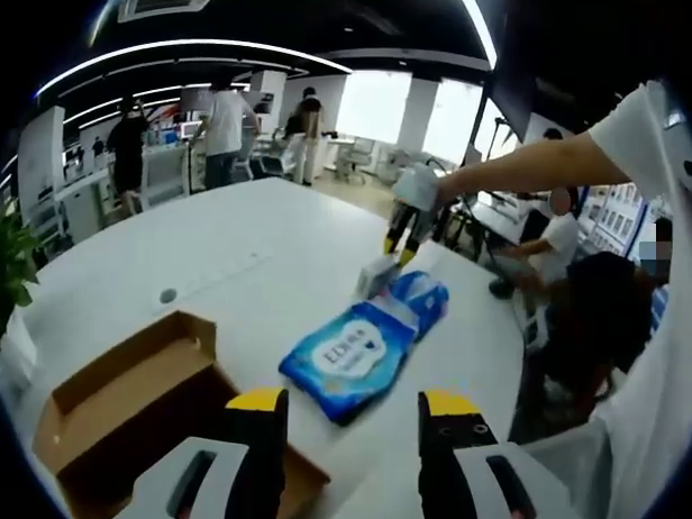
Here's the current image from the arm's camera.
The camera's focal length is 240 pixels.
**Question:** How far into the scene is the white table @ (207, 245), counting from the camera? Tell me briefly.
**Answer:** About 526 millimetres from the camera.

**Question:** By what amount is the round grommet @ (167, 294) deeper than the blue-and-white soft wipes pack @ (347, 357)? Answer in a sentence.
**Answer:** The round grommet @ (167, 294) is farther by 75 millimetres.

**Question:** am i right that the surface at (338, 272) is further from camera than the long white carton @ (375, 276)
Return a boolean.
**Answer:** true

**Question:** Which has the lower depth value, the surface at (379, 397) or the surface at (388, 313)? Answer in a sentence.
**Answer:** The surface at (379, 397) is the nearer one.

